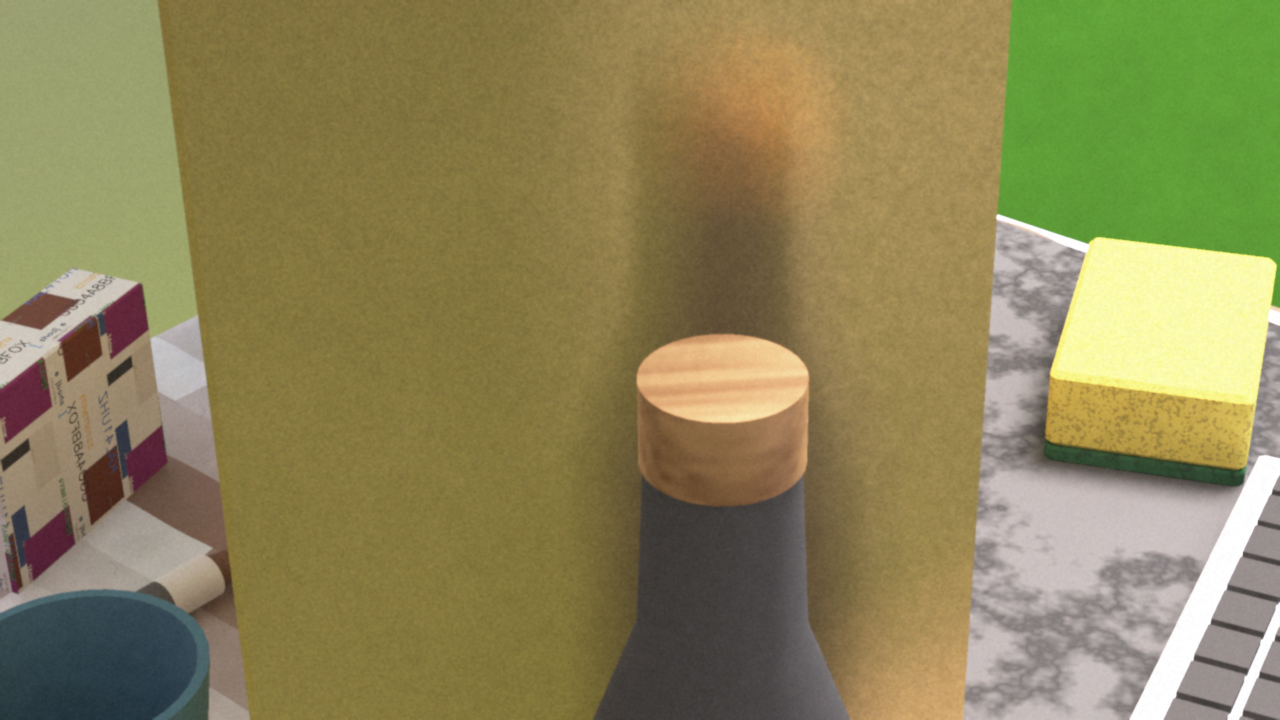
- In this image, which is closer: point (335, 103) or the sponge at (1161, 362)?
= point (335, 103)
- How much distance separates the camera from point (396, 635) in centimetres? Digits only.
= 51.6
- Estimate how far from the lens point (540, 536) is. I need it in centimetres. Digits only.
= 50.0
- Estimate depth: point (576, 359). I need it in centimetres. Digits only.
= 47.7
